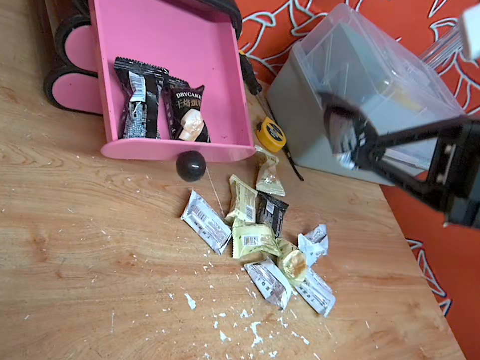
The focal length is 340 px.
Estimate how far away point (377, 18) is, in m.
0.702
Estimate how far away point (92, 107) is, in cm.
41.1
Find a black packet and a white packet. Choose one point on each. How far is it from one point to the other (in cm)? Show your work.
Black packet: at (142, 78), depth ≈ 32.4 cm
White packet: at (205, 221), depth ≈ 43.3 cm
Offset across the image ≈ 14.3 cm
Depth offset = 43.3 − 32.4 = 10.9 cm
Distance = √(offset across the image² + depth offset²) = √(14.3² + 10.9²) = 18.0 cm
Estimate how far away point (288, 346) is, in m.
0.427
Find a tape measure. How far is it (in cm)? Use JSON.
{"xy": [271, 136], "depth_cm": 61.9}
